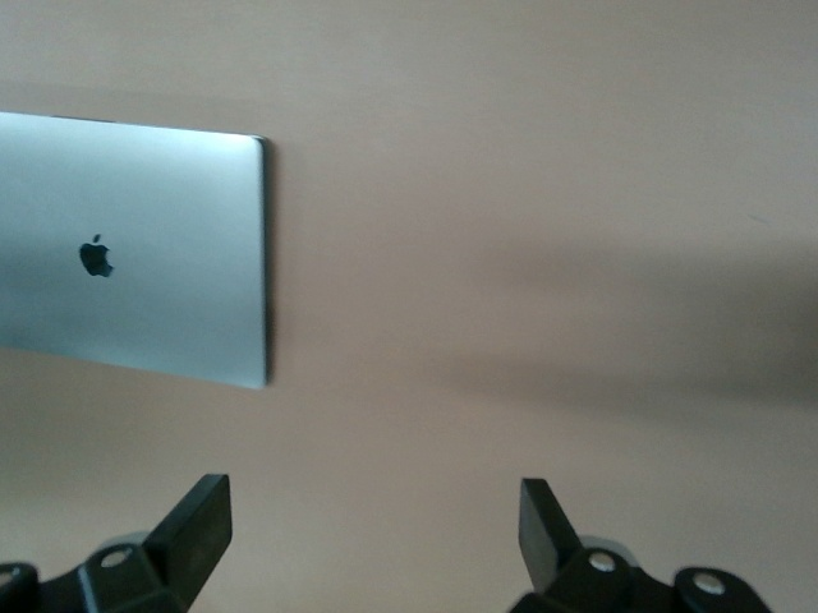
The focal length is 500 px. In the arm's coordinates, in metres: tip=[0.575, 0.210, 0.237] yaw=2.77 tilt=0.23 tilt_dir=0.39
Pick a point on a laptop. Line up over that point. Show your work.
Laptop: pixel (132, 224)
Where the gripper would land: (446, 301)
Error right in the image ≈ -0.258 m
Error up in the image ≈ 0.062 m
Image right, in the arm's axes = (cos(yaw), sin(yaw)) = (cos(2.77), sin(2.77)) = (-0.932, 0.363)
Image up, in the arm's axes = (-sin(yaw), cos(yaw)) = (-0.363, -0.932)
Move = error right × image right + error up × image up = -0.258 × (-0.932, 0.363) + 0.062 × (-0.363, -0.932) = (0.218, -0.151) m
New position = tip + move = (0.575, 0.210) + (0.218, -0.151) = (0.793, 0.059) m
Length of the move = √(0.218² + (-0.151)²) = 0.265 m
Already lined up (within 0.02 m)? 0.265 ≥ 0.02, so no
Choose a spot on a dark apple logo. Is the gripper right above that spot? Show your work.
Dark apple logo: pixel (92, 254)
Where the gripper would land: (446, 301)
Error right in the image ≈ -0.302 m
Error up in the image ≈ 0.036 m
Image right, in the arm's axes = (cos(yaw), sin(yaw)) = (cos(2.77), sin(2.77)) = (-0.932, 0.363)
Image up, in the arm's axes = (-sin(yaw), cos(yaw)) = (-0.363, -0.932)
Move = error right × image right + error up × image up = -0.302 × (-0.932, 0.363) + 0.036 × (-0.363, -0.932) = (0.268, -0.143) m
New position = tip + move = (0.575, 0.210) + (0.268, -0.143) = (0.843, 0.067) m
Length of the move = √(0.268² + (-0.143)²) = 0.304 m
Lined up (within 0.02 m)? 0.304 ≥ 0.02, so no
